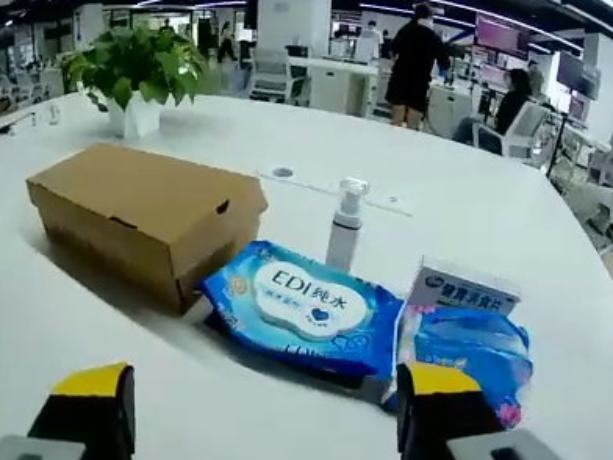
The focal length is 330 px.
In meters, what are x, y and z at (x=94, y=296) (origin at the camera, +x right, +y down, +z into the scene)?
(-0.230, 0.075, 0.303)

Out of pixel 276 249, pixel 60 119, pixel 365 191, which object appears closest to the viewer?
pixel 365 191

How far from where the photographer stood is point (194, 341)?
0.280 m

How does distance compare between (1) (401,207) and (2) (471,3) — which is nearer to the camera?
(1) (401,207)

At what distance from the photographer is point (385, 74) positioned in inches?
110.95

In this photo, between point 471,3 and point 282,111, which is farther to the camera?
point 471,3

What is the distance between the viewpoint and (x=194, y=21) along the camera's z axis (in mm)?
5190

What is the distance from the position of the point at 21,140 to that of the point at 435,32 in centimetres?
285.7

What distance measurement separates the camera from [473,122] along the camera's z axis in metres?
2.432

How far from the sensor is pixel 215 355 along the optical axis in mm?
271

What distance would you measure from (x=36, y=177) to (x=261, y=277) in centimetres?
34.5

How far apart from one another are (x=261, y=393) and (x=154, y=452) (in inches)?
4.00

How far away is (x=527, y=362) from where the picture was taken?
0.218 metres

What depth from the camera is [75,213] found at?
30.1cm

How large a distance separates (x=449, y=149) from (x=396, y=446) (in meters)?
0.872

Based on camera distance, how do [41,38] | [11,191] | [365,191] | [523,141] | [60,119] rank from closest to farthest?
[365,191]
[11,191]
[60,119]
[523,141]
[41,38]

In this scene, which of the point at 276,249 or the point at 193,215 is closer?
the point at 193,215

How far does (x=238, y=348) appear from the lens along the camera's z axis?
0.926 ft

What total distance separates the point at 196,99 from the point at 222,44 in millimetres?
5120

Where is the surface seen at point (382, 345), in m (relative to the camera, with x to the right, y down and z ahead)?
(0.066, 0.097, 0.263)

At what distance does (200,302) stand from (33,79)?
693.3cm

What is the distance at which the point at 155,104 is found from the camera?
0.768 m

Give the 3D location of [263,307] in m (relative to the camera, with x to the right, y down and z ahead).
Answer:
(-0.037, 0.069, 0.284)
